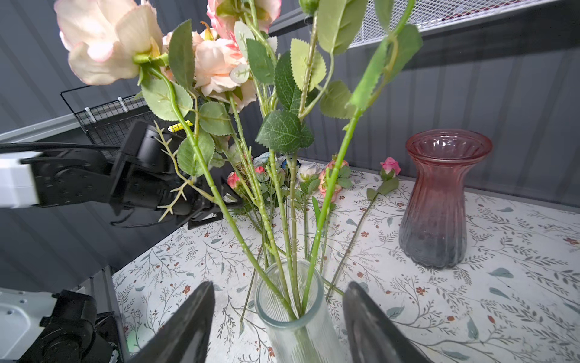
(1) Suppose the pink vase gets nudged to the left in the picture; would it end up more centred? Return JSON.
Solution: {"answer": "yes"}
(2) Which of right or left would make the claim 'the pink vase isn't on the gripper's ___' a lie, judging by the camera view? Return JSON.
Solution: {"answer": "right"}
